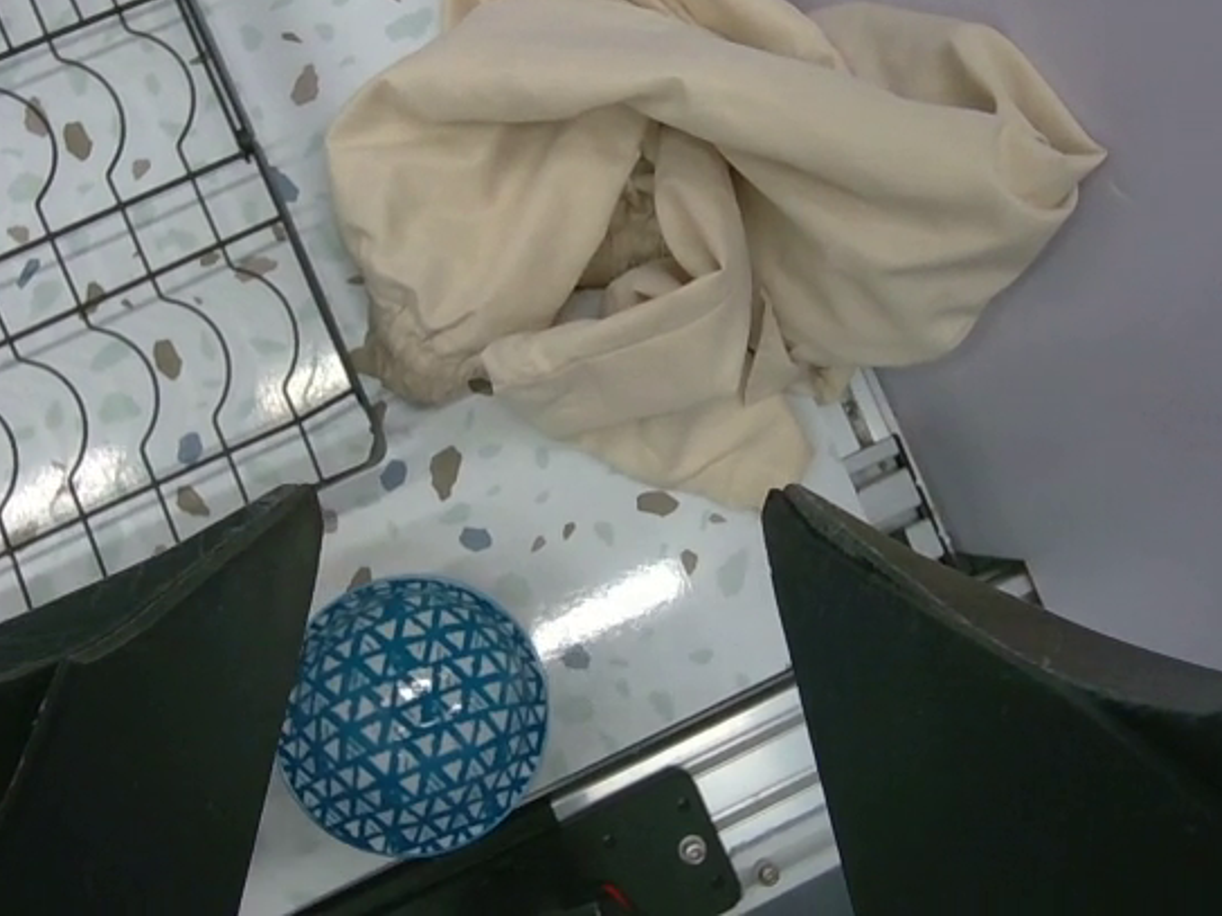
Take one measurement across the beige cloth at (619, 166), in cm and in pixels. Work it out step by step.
Actual span ≈ 24.3 cm
Opposite edges: (421, 51), (938, 352)
Span in pixels = sqrt((938 - 421)^2 + (352 - 51)^2) = 598 px
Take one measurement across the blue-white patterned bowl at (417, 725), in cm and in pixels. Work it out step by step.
Actual span ≈ 11.5 cm
Opposite edges: (383, 855), (452, 584)
Span in pixels = sqrt((452 - 383)^2 + (855 - 584)^2) = 280 px
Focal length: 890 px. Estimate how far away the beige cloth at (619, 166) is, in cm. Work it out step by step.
Depth = focal length * actual span / span in pixels = 890 * 24.3 / 598 = 36.2 cm
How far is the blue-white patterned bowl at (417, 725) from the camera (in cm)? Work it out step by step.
Depth = focal length * actual span / span in pixels = 890 * 11.5 / 280 = 36.6 cm
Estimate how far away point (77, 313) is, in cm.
43.3
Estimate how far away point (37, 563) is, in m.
0.423
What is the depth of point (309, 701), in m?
0.357
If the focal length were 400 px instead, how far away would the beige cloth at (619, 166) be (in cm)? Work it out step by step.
Depth = focal length * actual span / span in pixels = 400 * 24.3 / 598 = 16.3 cm
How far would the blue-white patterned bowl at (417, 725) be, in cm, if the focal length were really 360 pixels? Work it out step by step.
Depth = focal length * actual span / span in pixels = 360 * 11.5 / 280 = 14.8 cm
